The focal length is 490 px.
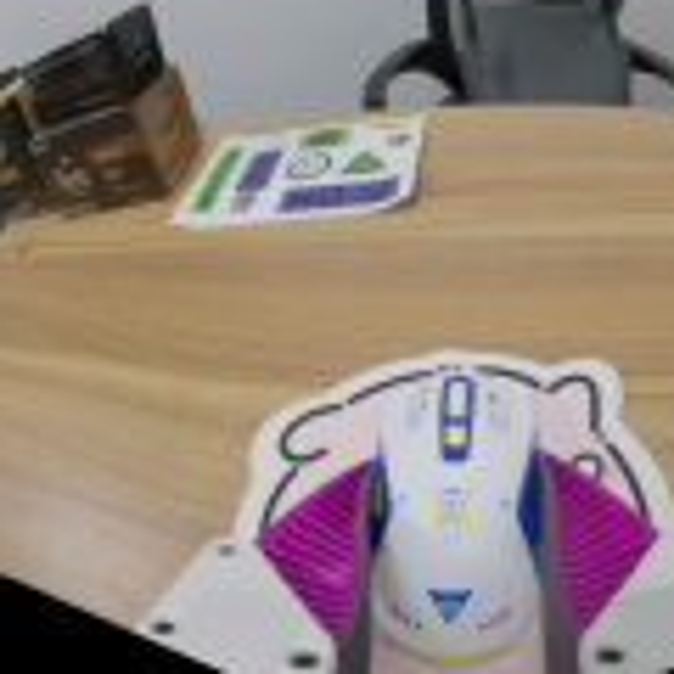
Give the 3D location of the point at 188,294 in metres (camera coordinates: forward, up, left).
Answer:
(0.328, 0.026, 0.104)

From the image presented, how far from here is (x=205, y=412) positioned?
263 millimetres

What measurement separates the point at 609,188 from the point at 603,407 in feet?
0.616

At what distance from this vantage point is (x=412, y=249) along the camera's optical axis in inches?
12.05

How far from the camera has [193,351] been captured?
29.5cm

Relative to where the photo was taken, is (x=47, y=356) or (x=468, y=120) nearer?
(x=47, y=356)

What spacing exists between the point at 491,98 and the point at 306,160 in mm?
625

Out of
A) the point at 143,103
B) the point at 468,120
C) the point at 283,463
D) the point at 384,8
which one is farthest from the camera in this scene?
the point at 384,8

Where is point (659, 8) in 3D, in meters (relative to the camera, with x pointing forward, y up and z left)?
(0.977, 0.975, -0.919)

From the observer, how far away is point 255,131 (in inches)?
18.25

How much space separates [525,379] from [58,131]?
0.432 meters

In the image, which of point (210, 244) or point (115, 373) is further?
point (210, 244)

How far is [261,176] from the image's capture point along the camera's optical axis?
401 millimetres

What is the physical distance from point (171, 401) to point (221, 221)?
159 mm

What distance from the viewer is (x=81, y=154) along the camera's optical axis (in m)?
0.386

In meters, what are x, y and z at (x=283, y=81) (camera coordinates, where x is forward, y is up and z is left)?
(1.514, 0.852, 0.217)

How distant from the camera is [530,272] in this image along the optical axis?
271mm

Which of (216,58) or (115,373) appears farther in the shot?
(216,58)

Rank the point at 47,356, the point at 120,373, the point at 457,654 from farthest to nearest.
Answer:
the point at 47,356, the point at 120,373, the point at 457,654

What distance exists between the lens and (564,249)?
27.5 cm

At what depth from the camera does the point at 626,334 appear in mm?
228

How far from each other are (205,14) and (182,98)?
1.308 m

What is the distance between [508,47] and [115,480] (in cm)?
93.0
